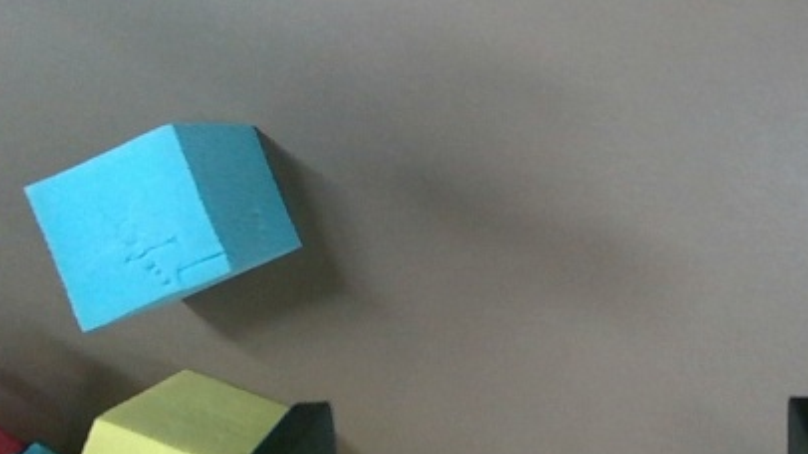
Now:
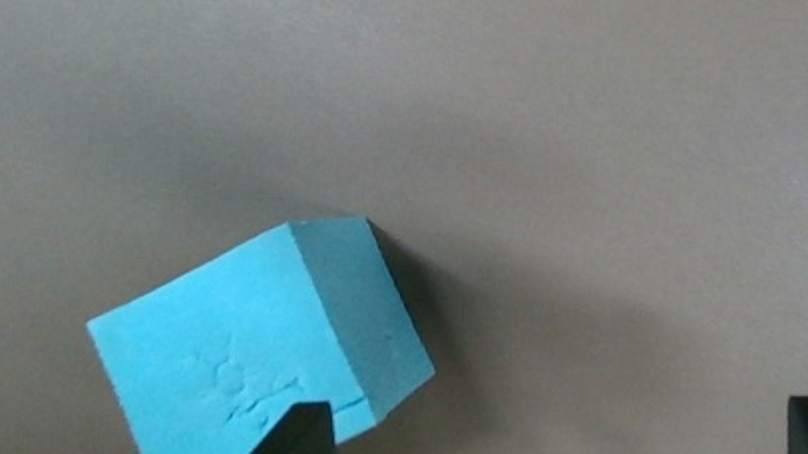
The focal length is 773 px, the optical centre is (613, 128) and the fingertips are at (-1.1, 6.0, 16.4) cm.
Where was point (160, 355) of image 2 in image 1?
[77, 214]
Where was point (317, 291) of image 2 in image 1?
[192, 174]
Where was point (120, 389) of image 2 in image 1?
[48, 237]
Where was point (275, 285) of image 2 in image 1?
[164, 167]
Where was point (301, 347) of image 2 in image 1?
[179, 213]
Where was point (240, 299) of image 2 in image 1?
[137, 176]
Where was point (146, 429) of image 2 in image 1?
[67, 267]
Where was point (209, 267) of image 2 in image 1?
[115, 151]
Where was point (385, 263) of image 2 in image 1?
[266, 161]
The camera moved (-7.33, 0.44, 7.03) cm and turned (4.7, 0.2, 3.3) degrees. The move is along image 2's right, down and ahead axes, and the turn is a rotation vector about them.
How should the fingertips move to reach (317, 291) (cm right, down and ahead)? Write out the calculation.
Match in image 1: (192, 174)
Lens distortion: small
With the camera's turn undone = (192, 174) rotated by (-4.7, -0.2, -3.3) degrees = (190, 263)
Disparity in x = 190 - 317 = -127 px
Pixels from centre = 190 - 613 = -423 px
Depth = (focal length × move right - pixels from centre × move ahead) / disparity = (773 × (-7.33) - (-423) × 7.03) / (-127) = (-5666.09 - (-2973.69)) / (-127) = -2692.4 / (-127) = 21.2 cm
Right of the camera = (x - centre x) × depth / focal length = (317 - 613) × 21.2 / 773 = -8.1 cm
Down from the camera = (y - centre y) × depth / focal length = (291 - 128) × 21.2 / 773 = 4.5 cm
Offset = (right, down, depth) - fingertips = (-8.1, 4.5, 21.2) - (-1.1, 6.0, 16.4) = (-7.0, -1.5, 4.8) cm
Between the fingers? no
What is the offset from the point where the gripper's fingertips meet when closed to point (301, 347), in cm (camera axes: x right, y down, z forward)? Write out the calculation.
Match in image 1: (179, 213)
Lens distortion: small
With the camera's turn undone = (179, 213) rotated by (-4.7, -0.2, -3.3) degrees = (177, 304)
Disparity in x = 177 - 301 = -124 px
Pixels from centre = 177 - 613 = -436 px
Depth = (focal length × move right - pixels from centre × move ahead) / disparity = (773 × (-7.33) - (-436) × 7.03) / (-124) = (-5666.09 - (-3065.08)) / (-124) = -2601.01 / (-124) = 21.0 cm
Right of the camera = (x - centre x) × depth / focal length = (301 - 613) × 21.0 / 773 = -8.5 cm
Down from the camera = (y - centre y) × depth / focal length = (347 - 128) × 21.0 / 773 = 5.9 cm
Offset = (right, down, depth) - fingertips = (-8.5, 5.9, 21.0) - (-1.1, 6.0, 16.4) = (-7.4, -0.1, 4.6) cm
Between the fingers? no
